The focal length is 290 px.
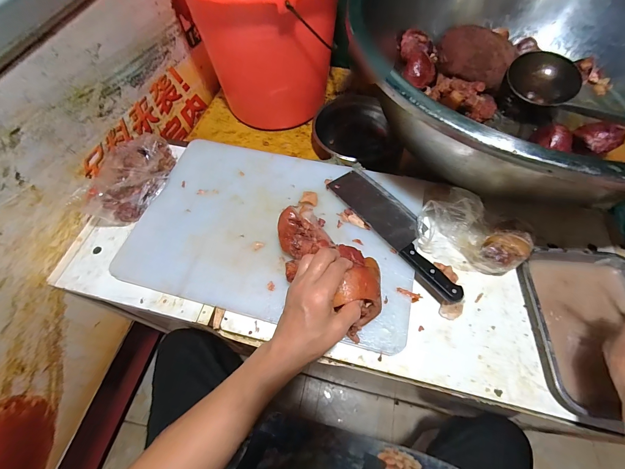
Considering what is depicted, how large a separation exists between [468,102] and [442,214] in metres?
0.249

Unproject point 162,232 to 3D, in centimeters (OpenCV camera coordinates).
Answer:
(-27.4, -0.4, 53.2)

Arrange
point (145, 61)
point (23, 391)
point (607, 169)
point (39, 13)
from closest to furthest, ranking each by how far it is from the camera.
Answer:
point (607, 169), point (39, 13), point (23, 391), point (145, 61)

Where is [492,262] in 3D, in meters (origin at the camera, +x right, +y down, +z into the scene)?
(0.283, 0.044, 0.460)

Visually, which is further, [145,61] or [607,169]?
[145,61]

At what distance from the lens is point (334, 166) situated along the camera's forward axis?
595 millimetres

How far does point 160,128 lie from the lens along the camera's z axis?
2.446ft

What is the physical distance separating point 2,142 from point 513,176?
782 mm

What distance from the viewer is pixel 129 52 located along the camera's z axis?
0.622 metres

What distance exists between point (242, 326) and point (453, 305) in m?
0.328

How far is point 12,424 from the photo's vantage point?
20.18 inches

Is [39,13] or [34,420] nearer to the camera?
[39,13]

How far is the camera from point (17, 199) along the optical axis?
468 millimetres

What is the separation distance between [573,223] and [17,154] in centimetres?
93.0

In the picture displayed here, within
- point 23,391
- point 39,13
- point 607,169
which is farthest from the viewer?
point 23,391

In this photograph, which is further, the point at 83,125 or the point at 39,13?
the point at 83,125

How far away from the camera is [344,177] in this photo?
574mm

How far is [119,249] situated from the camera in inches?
20.61

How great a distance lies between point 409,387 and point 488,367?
0.680 metres

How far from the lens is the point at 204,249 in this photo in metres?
0.508

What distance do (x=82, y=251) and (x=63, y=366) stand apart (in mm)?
249

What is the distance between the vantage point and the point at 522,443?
533 mm

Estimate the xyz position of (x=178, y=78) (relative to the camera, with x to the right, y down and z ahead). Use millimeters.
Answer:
(-362, -423, 790)
